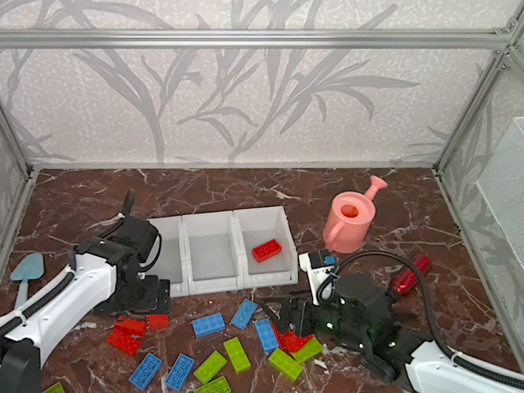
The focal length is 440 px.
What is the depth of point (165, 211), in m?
1.136
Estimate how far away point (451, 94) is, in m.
1.108
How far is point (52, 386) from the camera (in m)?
0.836
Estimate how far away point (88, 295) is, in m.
0.569
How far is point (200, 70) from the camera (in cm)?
104.6
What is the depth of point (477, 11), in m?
0.937
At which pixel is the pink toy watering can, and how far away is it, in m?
(347, 225), 0.972 m
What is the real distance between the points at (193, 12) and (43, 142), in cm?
56.0
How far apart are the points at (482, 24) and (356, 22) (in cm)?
27.5
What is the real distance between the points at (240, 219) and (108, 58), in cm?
48.3
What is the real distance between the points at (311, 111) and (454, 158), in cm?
43.0
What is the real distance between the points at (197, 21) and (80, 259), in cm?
60.9
